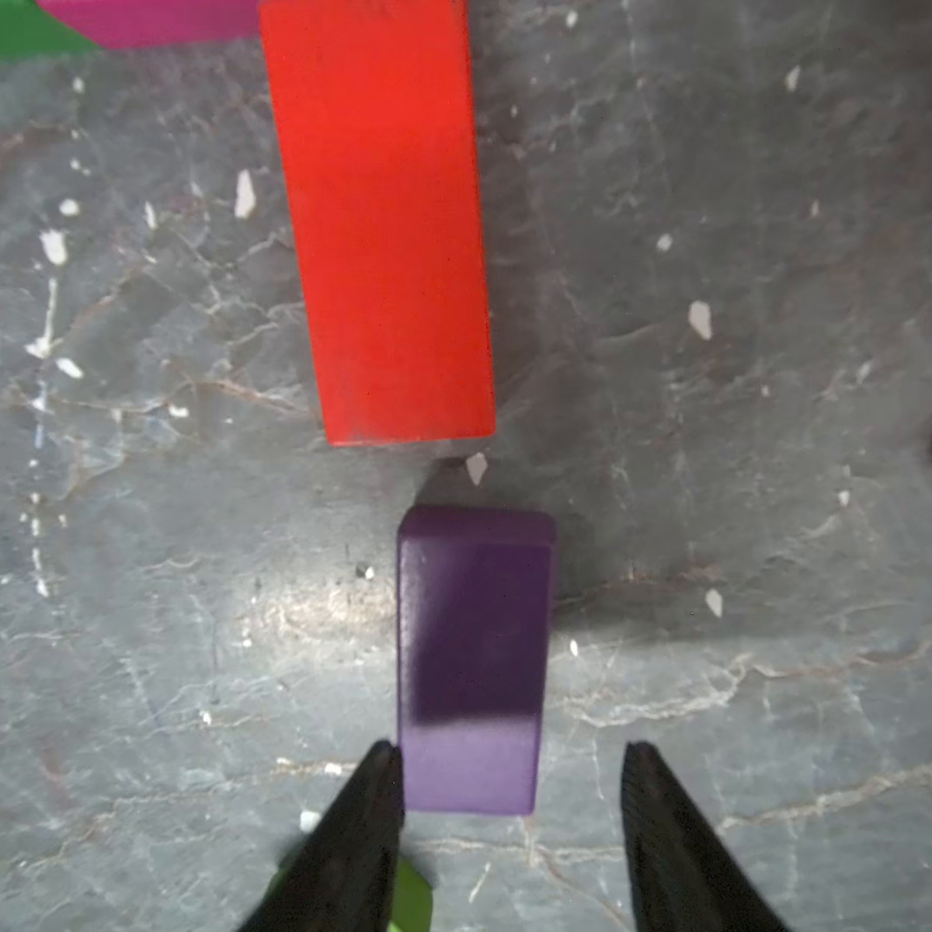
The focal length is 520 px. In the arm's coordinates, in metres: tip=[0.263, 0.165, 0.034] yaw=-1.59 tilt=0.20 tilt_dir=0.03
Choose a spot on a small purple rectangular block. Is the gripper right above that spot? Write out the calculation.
Small purple rectangular block: pixel (476, 558)
Going straight down, the gripper lands at: (526, 727)
Error right in the image ≈ -0.010 m
Error up in the image ≈ 0.034 m
Image right, in the arm's axes = (cos(yaw), sin(yaw)) = (cos(-1.59), sin(-1.59)) = (-0.019, -1.000)
Image up, in the arm's axes = (-sin(yaw), cos(yaw)) = (1.000, -0.019)
Move = error right × image right + error up × image up = -0.010 × (-0.019, -1.000) + 0.034 × (1.000, -0.019) = (0.034, 0.009) m
Goal = tip + move = (0.263, 0.165) + (0.034, 0.009) = (0.297, 0.174) m
Distance to move = √(0.034² + 0.009²) = 0.035 m
Lined up (within 0.02 m)? 0.035 ≥ 0.02, so no
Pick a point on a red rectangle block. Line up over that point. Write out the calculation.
Red rectangle block: pixel (367, 63)
Going straight down, the gripper lands at: (526, 727)
Error right in the image ≈ -0.024 m
Error up in the image ≈ 0.106 m
Image right, in the arm's axes = (cos(yaw), sin(yaw)) = (cos(-1.59), sin(-1.59)) = (-0.019, -1.000)
Image up, in the arm's axes = (-sin(yaw), cos(yaw)) = (1.000, -0.019)
Move = error right × image right + error up × image up = -0.024 × (-0.019, -1.000) + 0.106 × (1.000, -0.019) = (0.106, 0.022) m
Goal = tip + move = (0.263, 0.165) + (0.106, 0.022) = (0.369, 0.187) m
Distance to move = √(0.106² + 0.022²) = 0.108 m
Lined up before moving (within 0.02 m)? 0.108 ≥ 0.02, so no
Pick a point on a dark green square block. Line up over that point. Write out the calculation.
Dark green square block: pixel (30, 33)
Going straight down, the gripper lands at: (526, 727)
Error right in the image ≈ -0.078 m
Error up in the image ≈ 0.112 m
Image right, in the arm's axes = (cos(yaw), sin(yaw)) = (cos(-1.59), sin(-1.59)) = (-0.019, -1.000)
Image up, in the arm's axes = (-sin(yaw), cos(yaw)) = (1.000, -0.019)
Move = error right × image right + error up × image up = -0.078 × (-0.019, -1.000) + 0.112 × (1.000, -0.019) = (0.113, 0.076) m
Goal = tip + move = (0.263, 0.165) + (0.113, 0.076) = (0.376, 0.241) m
Distance to move = √(0.113² + 0.076²) = 0.136 m
Lined up before moving (within 0.02 m)? 0.136 ≥ 0.02, so no
